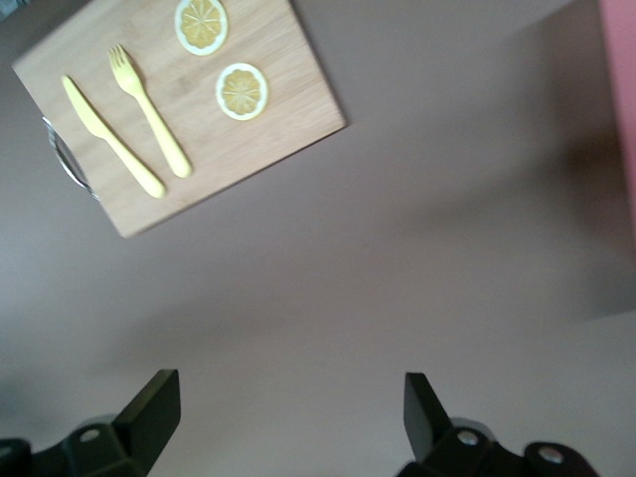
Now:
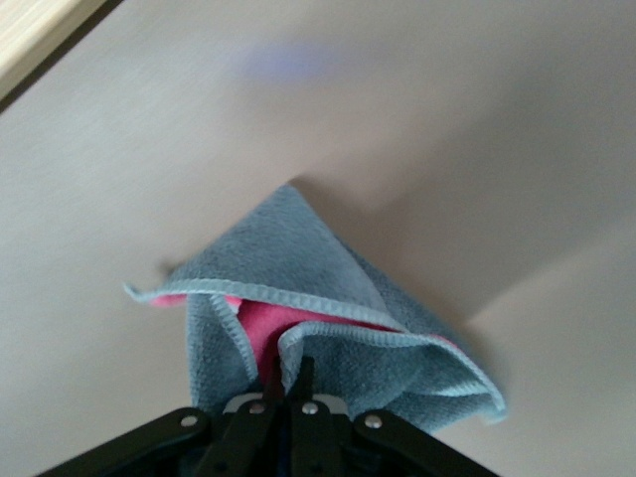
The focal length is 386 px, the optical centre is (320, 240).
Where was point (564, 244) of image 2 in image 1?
[442, 268]
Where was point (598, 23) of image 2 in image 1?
[454, 187]
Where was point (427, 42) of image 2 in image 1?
[392, 183]
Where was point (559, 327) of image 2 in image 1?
[440, 305]
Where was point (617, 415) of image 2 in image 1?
[469, 359]
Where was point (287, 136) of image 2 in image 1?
[337, 205]
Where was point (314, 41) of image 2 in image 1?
[352, 176]
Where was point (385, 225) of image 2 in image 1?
[368, 244]
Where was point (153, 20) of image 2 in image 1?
[301, 161]
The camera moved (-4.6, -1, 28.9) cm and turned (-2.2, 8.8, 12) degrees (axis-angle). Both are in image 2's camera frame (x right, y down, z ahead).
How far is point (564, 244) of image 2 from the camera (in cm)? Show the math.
Match in image 1: (442, 268)
Lens distortion: small
Corrected for the turn = (442, 268) rotated by (2.2, -8.8, -12) degrees = (381, 234)
Disparity in x = 381 - 564 = -183 px
Pixels from centre = 381 - 320 = 61 px
Depth = (focal length · move right - pixels from centre · move ahead) / disparity = (386 · (-4.6) - 61 · 28.9) / (-183) = (-1775.6 - 1762.9) / (-183) = -3538.5 / (-183) = 19.3 cm
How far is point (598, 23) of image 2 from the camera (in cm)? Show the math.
Match in image 1: (454, 187)
Lens distortion: small
Corrected for the turn = (454, 187) rotated by (2.2, -8.8, -12) degrees = (377, 154)
Disparity in x = 377 - 598 = -221 px
Pixels from centre = 377 - 320 = 57 px
Depth = (focal length · move right - pixels from centre · move ahead) / disparity = (386 · (-4.6) - 57 · 28.9) / (-221) = (-1775.6 - 1647.3) / (-221) = -3422.9 / (-221) = 15.5 cm
